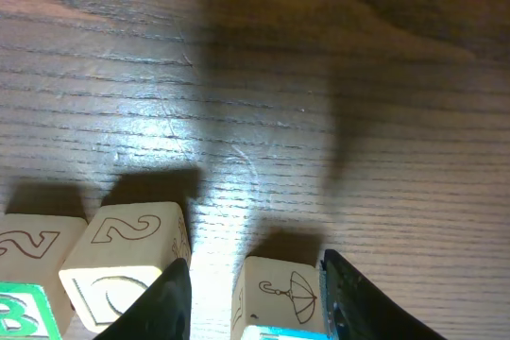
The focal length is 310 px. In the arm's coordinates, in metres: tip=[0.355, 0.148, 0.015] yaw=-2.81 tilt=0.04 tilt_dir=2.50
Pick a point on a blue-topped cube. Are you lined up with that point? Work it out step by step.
Blue-topped cube: pixel (274, 289)
Where the gripper would land: (246, 230)
Error right in the image ~ 0.010 m
Error up in the image ~ -0.013 m
Image right, in the arm's axes = (cos(yaw), sin(yaw)) = (cos(-2.81), sin(-2.81)) = (-0.946, -0.326)
Image up, in the arm's axes = (-sin(yaw), cos(yaw)) = (0.326, -0.946)
Move = error right * image right + error up * image up = 0.010 * (-0.946, -0.326) + (-0.013) * (0.326, -0.946) = (-0.014, 0.009) m
Goal = tip + move = (0.355, 0.148) + (-0.014, 0.009) = (0.341, 0.157) m
Length of the move = sqrt((-0.014)**2 + 0.009**2) = 0.017 m
Lined up (within 0.02 m)? 0.017 < 0.02, so yes
